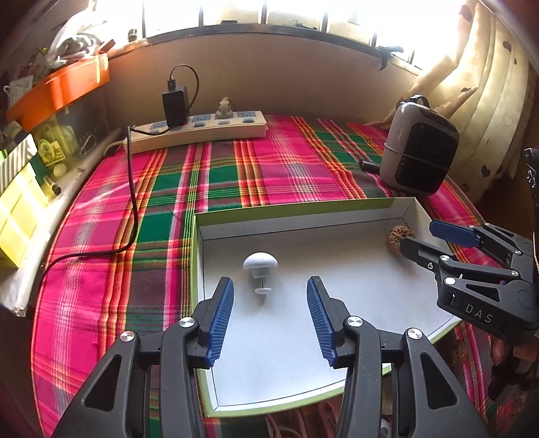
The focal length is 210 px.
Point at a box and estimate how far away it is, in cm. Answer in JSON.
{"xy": [272, 367], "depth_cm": 12.1}
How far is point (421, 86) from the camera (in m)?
0.32
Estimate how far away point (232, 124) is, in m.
0.30
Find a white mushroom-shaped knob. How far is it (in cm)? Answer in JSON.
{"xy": [259, 263], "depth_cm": 14.8}
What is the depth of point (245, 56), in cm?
33.3
